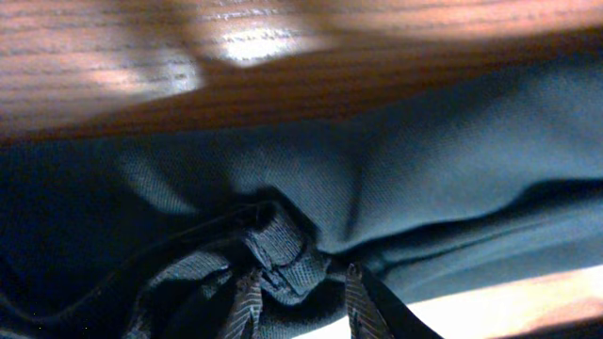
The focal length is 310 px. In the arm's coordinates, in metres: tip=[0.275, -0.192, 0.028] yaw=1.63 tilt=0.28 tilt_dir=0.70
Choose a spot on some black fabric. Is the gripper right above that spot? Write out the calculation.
Black fabric: pixel (443, 189)
Spot straight below the gripper: (292, 234)
Gap right in the picture ≈ 0.058 m
Gap up in the picture ≈ 0.009 m
Picture right, in the arm's axes = (cos(yaw), sin(yaw)) = (cos(1.63), sin(1.63)) = (-0.059, 0.998)
Picture up, in the arm's axes = (-sin(yaw), cos(yaw)) = (-0.998, -0.059)
Move = gap right × picture right + gap up × picture up = 0.058 × (-0.059, 0.998) + 0.009 × (-0.998, -0.059) = (-0.012, 0.057) m
Target = tip + move = (0.275, -0.192) + (-0.012, 0.057) = (0.263, -0.135) m
Distance to move = √((-0.012)² + 0.057²) = 0.058 m
Lined up (within 0.02 m)? 0.058 ≥ 0.02, so no
